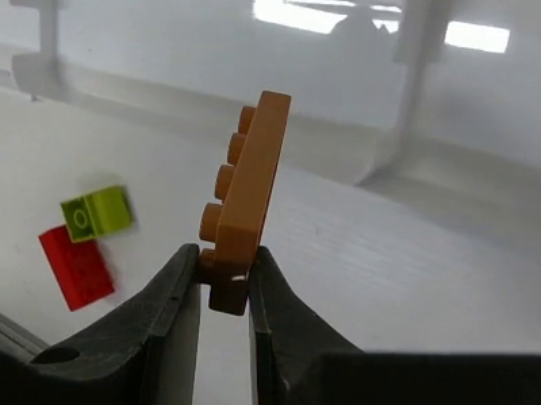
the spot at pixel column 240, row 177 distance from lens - 132 mm
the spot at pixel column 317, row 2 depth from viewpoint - 262 mm
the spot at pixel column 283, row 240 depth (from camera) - 313 mm
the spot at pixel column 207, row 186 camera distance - 332 mm
